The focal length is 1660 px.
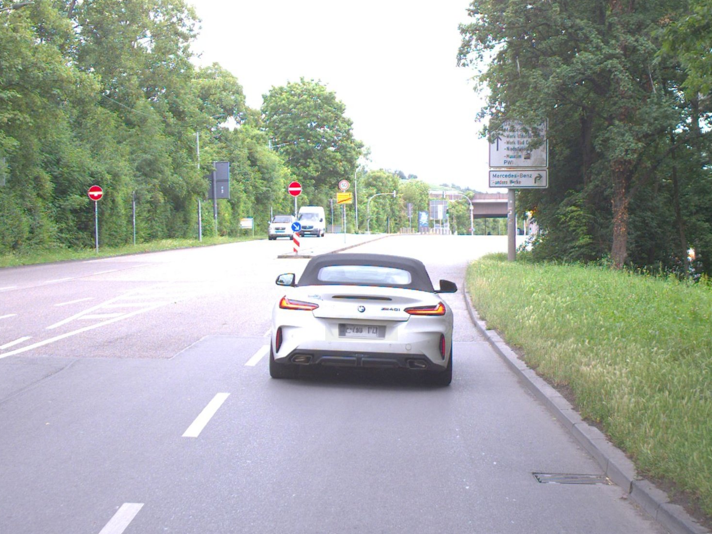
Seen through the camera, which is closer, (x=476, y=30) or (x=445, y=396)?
(x=445, y=396)

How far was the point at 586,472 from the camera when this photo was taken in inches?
446

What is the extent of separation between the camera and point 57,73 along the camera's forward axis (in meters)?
56.3

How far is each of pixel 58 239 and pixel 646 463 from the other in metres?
51.0

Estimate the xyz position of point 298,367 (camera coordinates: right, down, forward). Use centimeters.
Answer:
(-55, 95, 1590)

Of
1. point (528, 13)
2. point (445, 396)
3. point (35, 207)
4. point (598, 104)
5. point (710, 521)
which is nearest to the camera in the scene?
point (710, 521)

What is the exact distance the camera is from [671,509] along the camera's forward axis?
9198 mm

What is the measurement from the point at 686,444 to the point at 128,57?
68.8 meters

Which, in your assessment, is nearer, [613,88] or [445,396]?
[445,396]

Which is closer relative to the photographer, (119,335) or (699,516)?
(699,516)

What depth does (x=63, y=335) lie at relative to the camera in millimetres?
22456

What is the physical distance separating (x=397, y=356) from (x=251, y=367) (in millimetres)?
3002

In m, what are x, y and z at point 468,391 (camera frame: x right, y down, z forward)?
(1.13, 1.24, 16.67)

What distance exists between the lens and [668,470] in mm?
10307

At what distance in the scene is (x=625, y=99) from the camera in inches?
1811

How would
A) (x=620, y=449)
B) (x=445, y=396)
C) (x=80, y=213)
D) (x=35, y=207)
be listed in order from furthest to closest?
(x=80, y=213)
(x=35, y=207)
(x=445, y=396)
(x=620, y=449)

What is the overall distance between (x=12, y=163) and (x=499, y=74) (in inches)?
604

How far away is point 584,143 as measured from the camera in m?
55.6

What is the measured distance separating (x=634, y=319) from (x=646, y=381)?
10.6m

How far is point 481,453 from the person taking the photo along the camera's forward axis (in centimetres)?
1205

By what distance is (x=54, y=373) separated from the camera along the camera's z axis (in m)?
16.8

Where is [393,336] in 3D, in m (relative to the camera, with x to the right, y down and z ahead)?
(0.36, 0.66, 15.75)

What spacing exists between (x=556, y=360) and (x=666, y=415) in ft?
21.0
